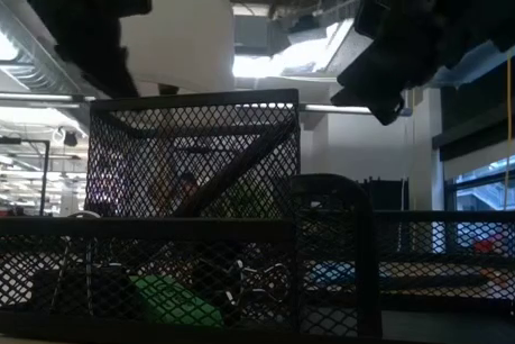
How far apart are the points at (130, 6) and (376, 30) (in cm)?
26.8
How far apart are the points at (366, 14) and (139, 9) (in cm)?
24.6
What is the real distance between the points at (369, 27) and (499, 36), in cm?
13.9
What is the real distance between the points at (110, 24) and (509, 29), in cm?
40.7
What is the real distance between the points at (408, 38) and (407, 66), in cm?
2.4
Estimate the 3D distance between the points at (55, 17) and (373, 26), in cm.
32.3
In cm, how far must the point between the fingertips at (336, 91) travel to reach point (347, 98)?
2.2
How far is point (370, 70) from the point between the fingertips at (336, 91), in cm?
3.7
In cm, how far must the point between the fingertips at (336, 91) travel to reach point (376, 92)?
5.4
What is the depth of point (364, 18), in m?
0.41
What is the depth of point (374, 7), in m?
0.39
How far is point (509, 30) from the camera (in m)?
0.39
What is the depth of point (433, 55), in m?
0.36
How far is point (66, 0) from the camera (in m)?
0.28
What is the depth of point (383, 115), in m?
0.46
